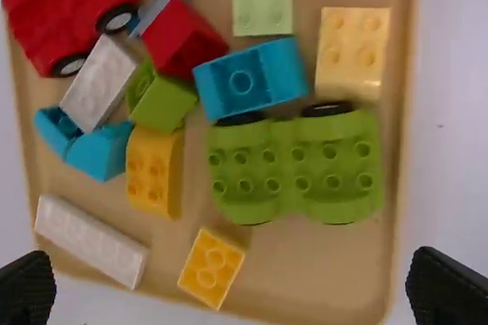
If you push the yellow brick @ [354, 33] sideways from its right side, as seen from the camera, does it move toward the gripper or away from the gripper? toward the gripper
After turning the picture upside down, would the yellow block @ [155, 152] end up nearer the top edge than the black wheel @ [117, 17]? yes
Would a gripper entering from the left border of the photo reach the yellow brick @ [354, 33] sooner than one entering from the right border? no
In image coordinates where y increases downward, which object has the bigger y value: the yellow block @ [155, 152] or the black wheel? the yellow block
